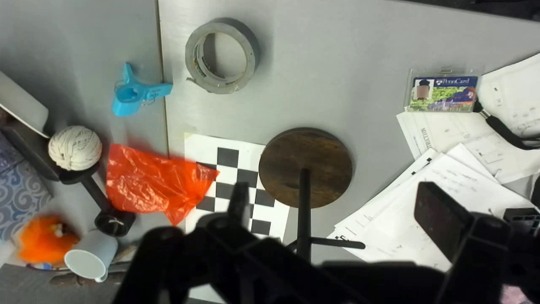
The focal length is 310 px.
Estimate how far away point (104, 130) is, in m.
0.573
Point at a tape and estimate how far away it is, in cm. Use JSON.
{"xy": [218, 85], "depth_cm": 46.3}
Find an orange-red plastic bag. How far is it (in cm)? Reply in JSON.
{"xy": [156, 184], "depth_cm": 59.5}
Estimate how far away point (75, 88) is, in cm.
53.9
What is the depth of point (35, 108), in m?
0.496
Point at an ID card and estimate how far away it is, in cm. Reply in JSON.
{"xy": [441, 94], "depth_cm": 46.6}
